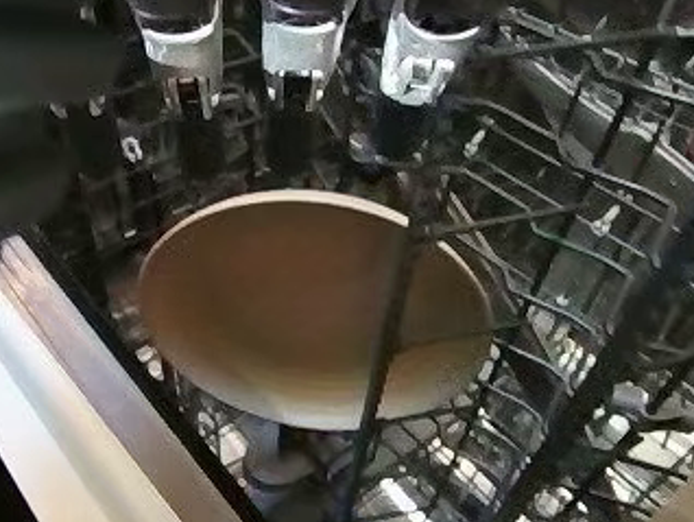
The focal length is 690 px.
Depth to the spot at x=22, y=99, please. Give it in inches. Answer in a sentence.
Looking through the camera, the spot at x=22, y=99 is about 1.9 inches away.
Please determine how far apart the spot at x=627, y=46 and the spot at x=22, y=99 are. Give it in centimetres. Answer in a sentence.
The spot at x=627, y=46 and the spot at x=22, y=99 are 20.5 centimetres apart.
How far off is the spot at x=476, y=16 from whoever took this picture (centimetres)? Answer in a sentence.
The estimated depth of the spot at x=476, y=16 from the camera is 12.2 centimetres.
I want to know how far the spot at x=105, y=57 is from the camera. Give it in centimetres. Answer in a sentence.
Relative to the camera, the spot at x=105, y=57 sits at a depth of 5.7 centimetres.
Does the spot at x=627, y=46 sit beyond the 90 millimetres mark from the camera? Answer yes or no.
yes
